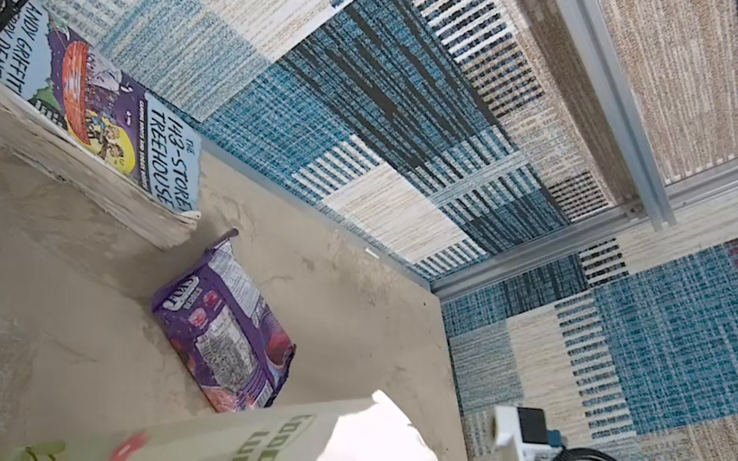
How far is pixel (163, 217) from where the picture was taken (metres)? That's 0.457 m.
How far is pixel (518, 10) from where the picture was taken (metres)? That's 0.557 m.
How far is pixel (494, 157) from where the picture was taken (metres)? That's 0.748 m.
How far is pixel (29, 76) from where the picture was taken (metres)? That's 0.403 m.
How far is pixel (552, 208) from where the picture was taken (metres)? That's 0.874 m.
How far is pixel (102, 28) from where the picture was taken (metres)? That's 0.502 m.
